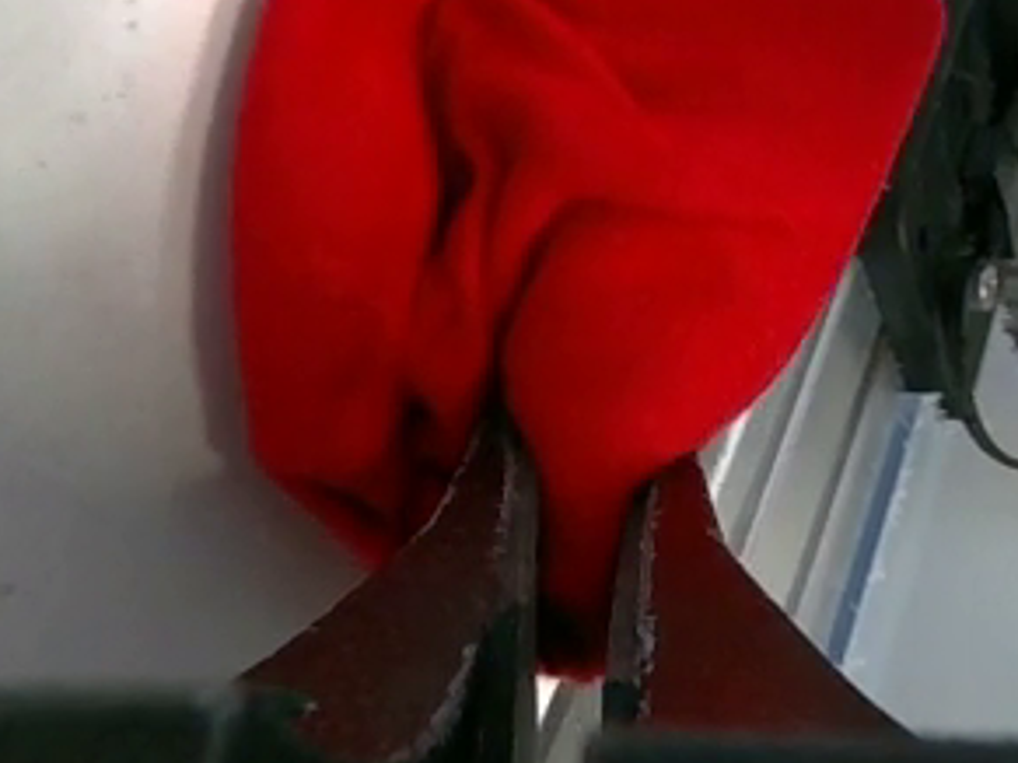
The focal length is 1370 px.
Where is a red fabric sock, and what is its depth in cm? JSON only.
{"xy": [564, 152], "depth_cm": 12.9}
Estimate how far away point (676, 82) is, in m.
0.136
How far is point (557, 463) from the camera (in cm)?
12.3
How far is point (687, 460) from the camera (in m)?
0.128
